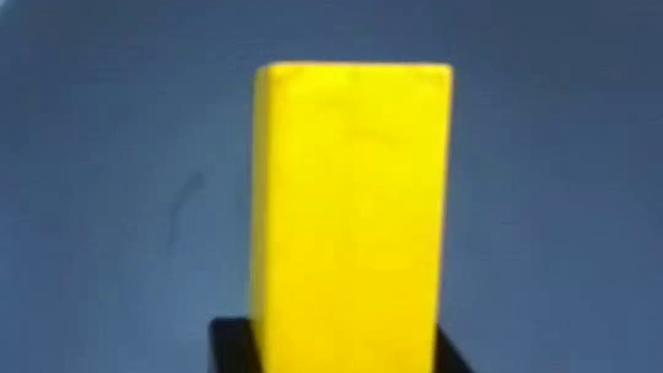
Query: is the yellow block at (354, 247) further away than 0.4 m from cam
Result: No.
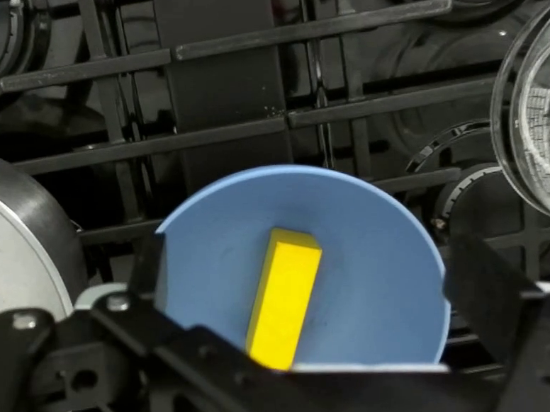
Query: is point (208, 242) further away than 0.2 m from cam
Result: Yes.
